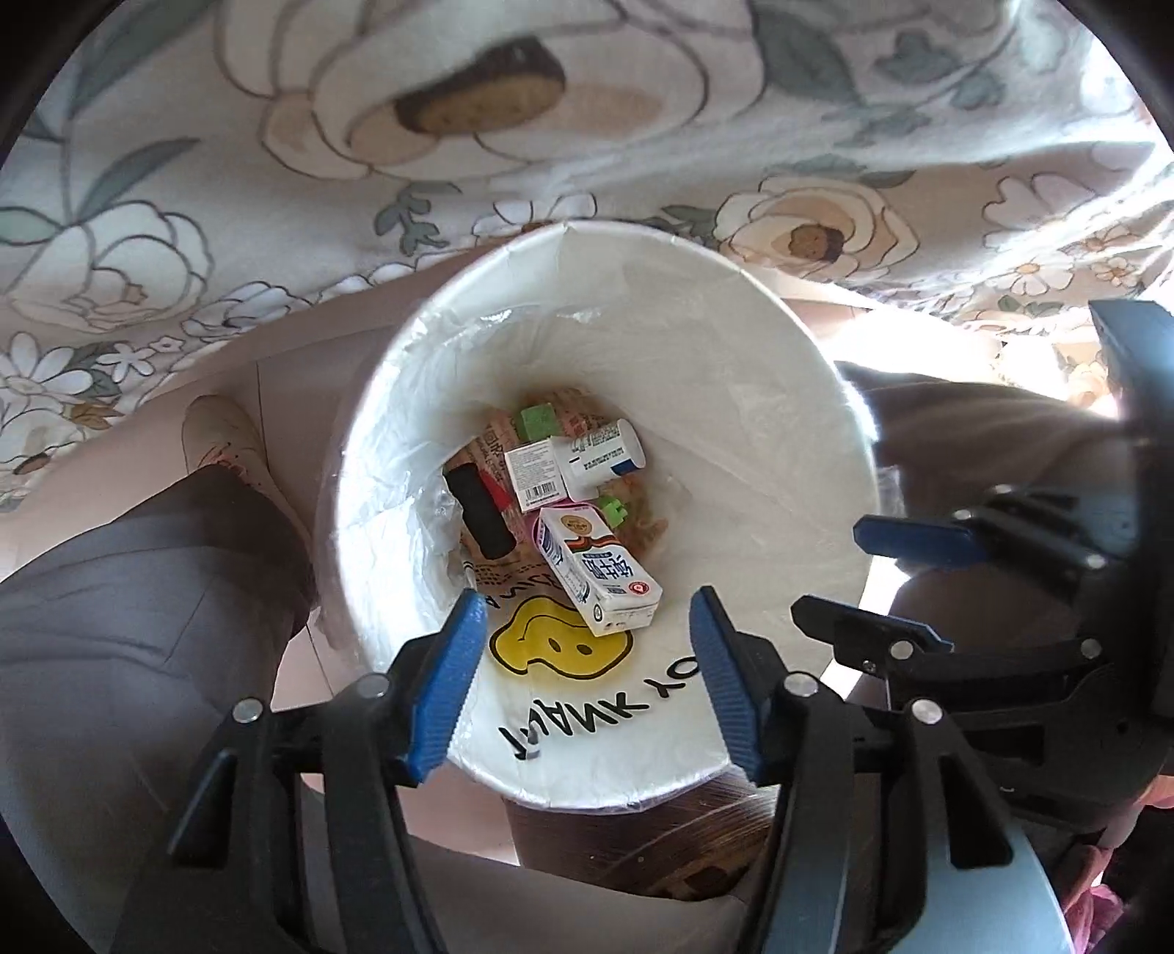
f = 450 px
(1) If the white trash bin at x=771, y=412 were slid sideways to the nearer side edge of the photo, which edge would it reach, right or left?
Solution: Right.
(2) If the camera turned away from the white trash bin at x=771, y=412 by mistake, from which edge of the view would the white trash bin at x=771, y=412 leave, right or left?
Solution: Right.
